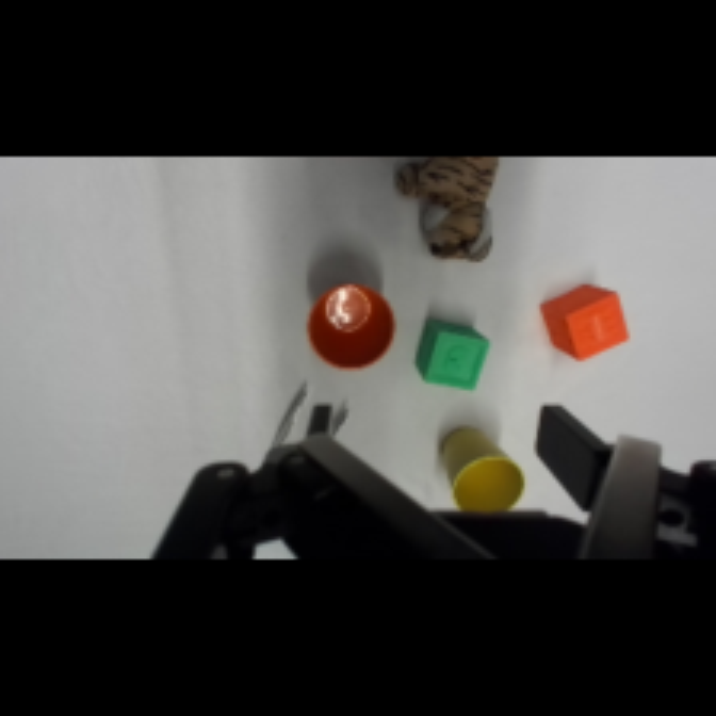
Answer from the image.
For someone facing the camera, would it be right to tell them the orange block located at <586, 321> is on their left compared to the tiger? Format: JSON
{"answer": "yes"}
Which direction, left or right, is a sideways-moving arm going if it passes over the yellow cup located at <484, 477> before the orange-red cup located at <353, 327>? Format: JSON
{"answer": "left"}
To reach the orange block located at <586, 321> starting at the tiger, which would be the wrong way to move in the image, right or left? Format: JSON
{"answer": "left"}
